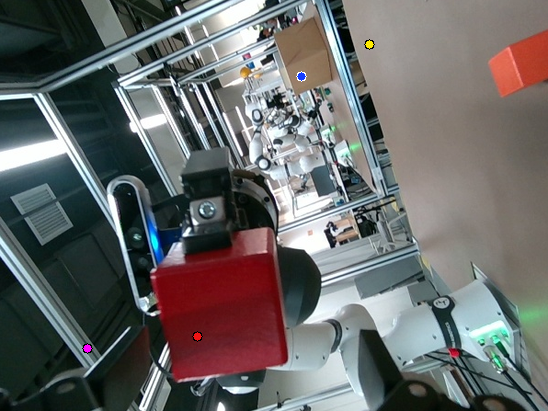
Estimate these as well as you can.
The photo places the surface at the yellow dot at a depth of one hundred thirteen centimetres.
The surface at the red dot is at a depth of sixteen centimetres.
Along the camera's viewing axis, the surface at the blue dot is two hundred eighteen centimetres out.
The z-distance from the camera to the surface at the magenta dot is one hundred twelve centimetres.
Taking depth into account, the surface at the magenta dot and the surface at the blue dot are one hundred eighty centimetres apart.
